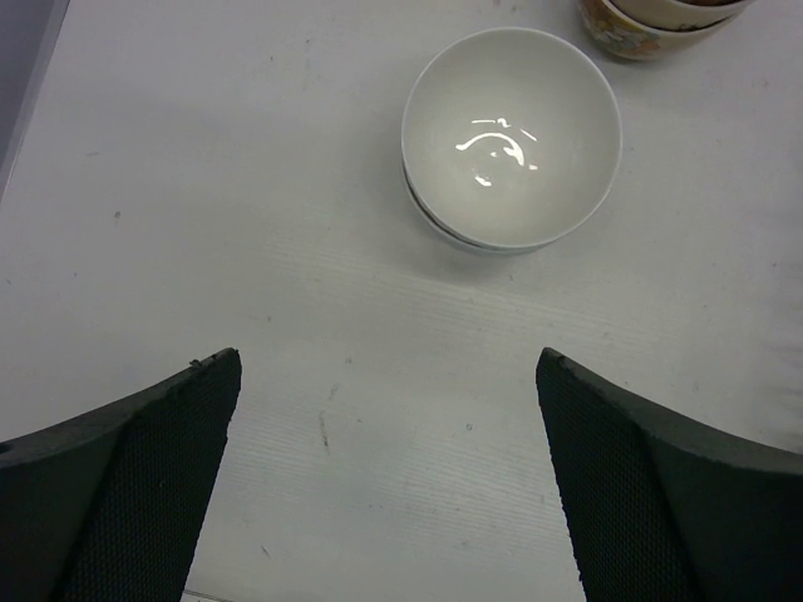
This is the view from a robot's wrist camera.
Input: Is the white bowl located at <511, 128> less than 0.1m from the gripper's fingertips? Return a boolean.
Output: False
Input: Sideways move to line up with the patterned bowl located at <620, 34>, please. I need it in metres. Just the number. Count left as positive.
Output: -0.147
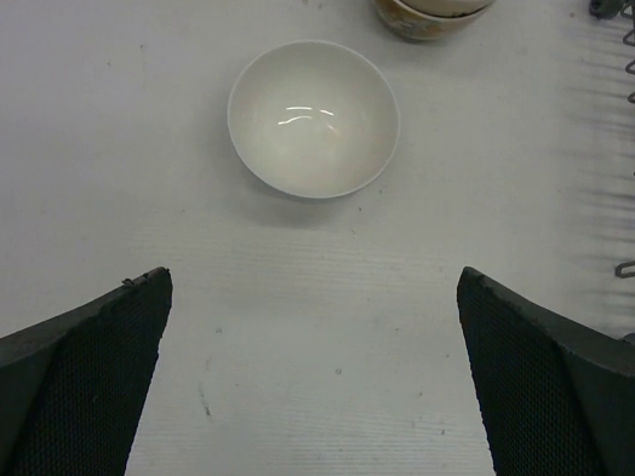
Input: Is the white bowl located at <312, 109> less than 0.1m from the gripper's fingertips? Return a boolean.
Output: False
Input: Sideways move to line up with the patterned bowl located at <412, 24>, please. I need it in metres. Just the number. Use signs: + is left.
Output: -0.072
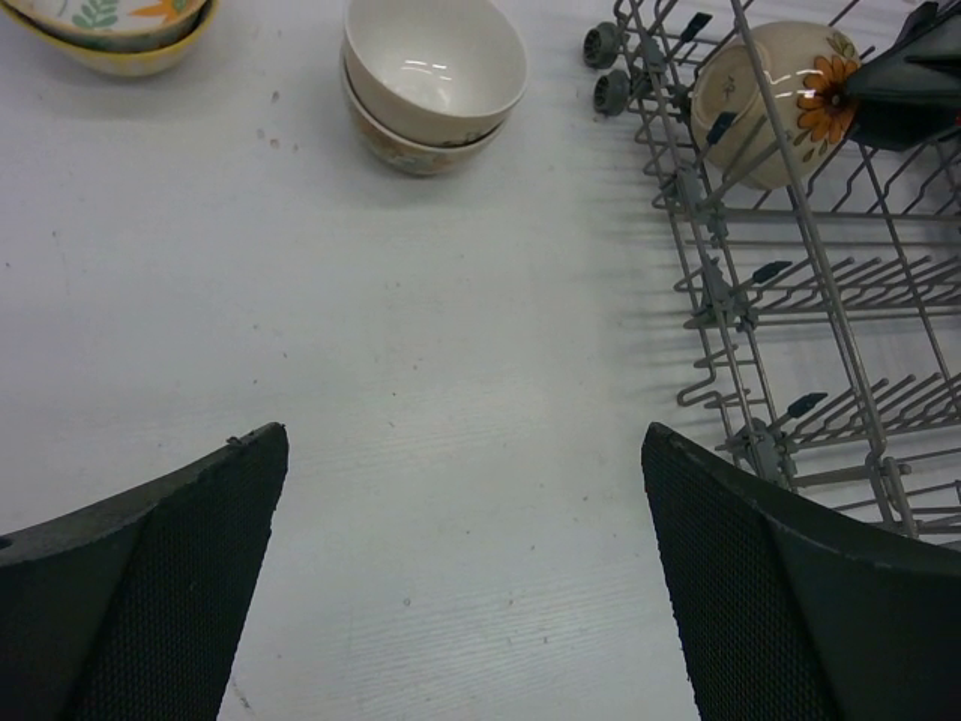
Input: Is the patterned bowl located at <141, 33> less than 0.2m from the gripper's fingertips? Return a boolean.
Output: False
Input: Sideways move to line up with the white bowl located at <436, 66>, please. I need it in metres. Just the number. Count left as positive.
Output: +0.027
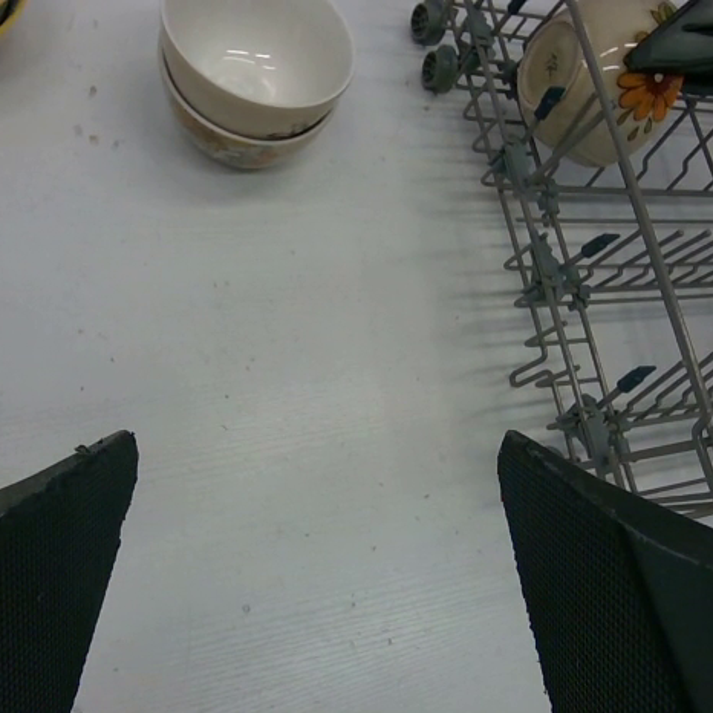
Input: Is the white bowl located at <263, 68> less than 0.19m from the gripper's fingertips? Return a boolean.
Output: False
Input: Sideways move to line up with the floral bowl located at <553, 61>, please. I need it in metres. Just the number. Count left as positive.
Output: -0.153
